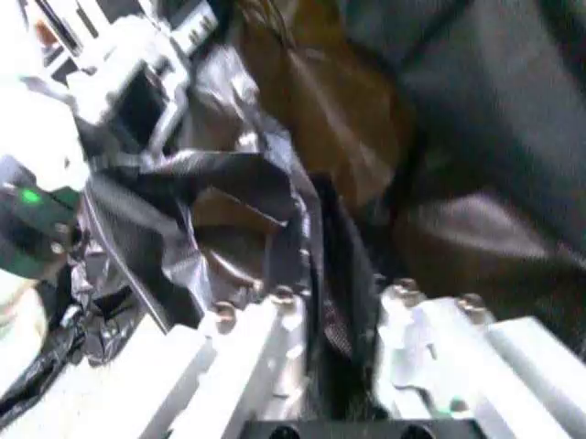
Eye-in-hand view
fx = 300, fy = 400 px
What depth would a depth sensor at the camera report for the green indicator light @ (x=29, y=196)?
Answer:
16.2 centimeters
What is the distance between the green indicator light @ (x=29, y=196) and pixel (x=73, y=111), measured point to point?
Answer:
4.4 centimeters
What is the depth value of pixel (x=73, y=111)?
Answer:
15.7 centimeters
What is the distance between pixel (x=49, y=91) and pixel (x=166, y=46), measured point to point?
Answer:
6.3 centimeters
